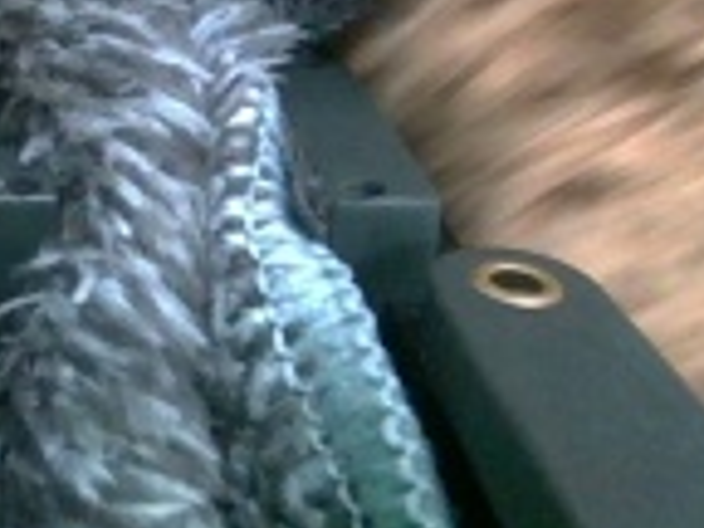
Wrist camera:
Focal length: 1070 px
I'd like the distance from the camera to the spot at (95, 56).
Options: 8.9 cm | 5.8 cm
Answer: 8.9 cm
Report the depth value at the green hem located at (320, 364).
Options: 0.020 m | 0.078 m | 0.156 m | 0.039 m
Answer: 0.078 m
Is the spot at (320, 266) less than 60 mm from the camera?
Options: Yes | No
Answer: No
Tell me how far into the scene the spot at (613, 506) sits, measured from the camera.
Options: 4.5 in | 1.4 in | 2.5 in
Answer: 2.5 in
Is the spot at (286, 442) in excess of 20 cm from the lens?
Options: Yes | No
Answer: No
